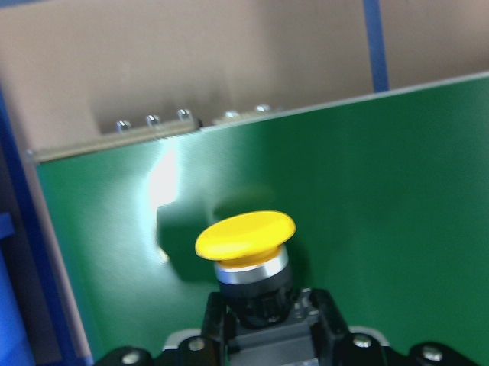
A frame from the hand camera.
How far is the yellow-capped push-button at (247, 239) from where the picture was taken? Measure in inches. 5.4
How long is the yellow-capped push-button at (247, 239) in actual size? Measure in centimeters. 4.1
